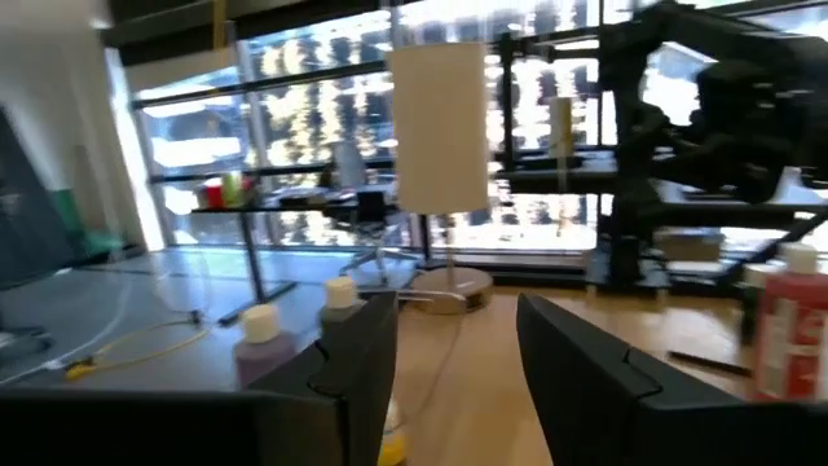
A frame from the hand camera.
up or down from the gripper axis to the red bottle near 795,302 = down
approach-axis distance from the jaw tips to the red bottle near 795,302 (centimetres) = 23.7
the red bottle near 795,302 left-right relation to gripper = right
